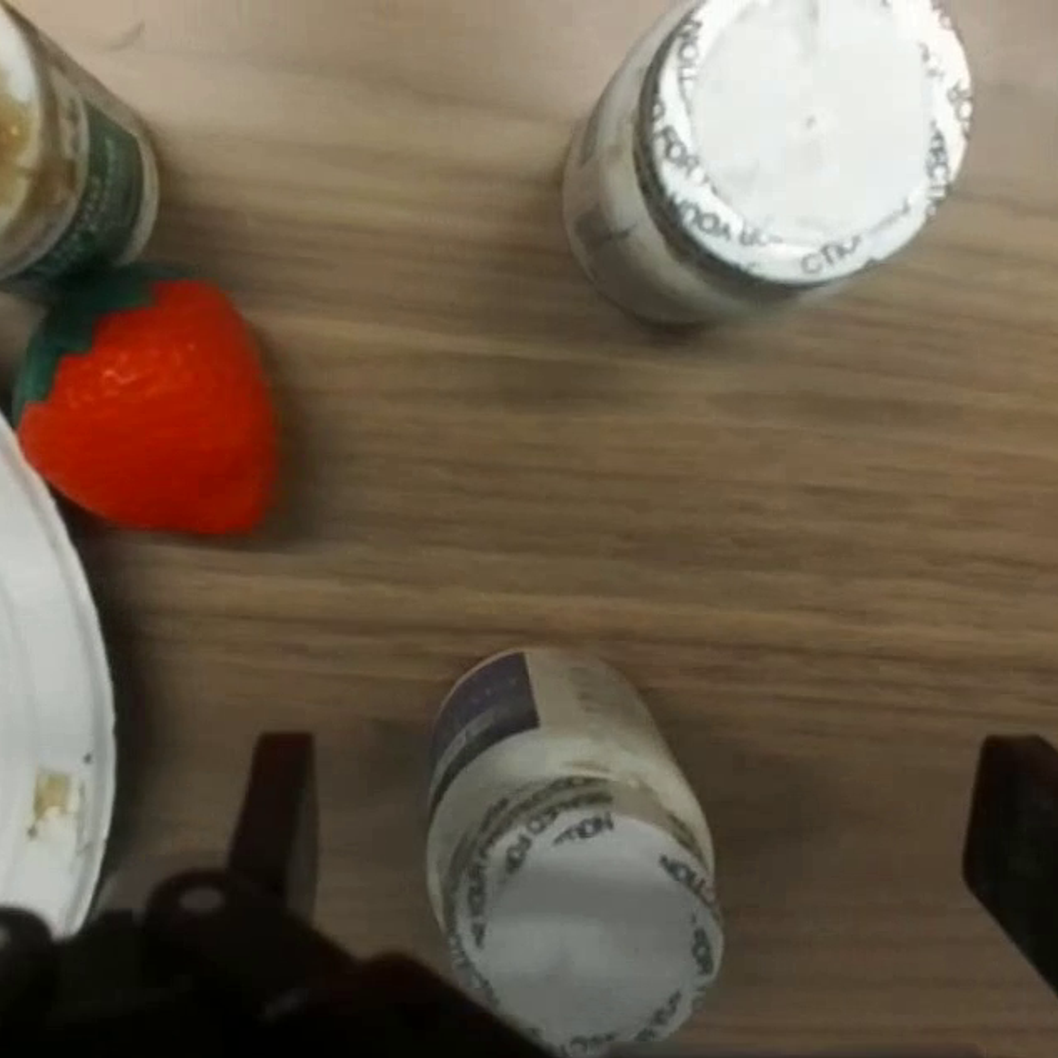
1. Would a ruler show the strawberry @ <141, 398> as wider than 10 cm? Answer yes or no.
No.
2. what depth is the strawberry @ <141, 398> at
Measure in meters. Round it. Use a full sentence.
The camera is separated from the strawberry @ <141, 398> by 0.20 m.
